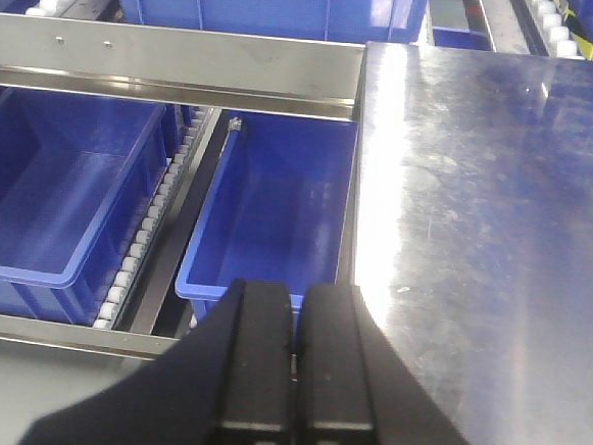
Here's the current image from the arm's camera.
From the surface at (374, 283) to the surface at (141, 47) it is 17 inches.
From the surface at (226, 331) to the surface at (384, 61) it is 17 inches.
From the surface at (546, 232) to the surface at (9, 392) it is 39 inches.
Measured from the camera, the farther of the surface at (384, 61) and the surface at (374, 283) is the surface at (384, 61).
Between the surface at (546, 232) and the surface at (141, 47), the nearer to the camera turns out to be the surface at (546, 232).
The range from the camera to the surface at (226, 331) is 4 inches.
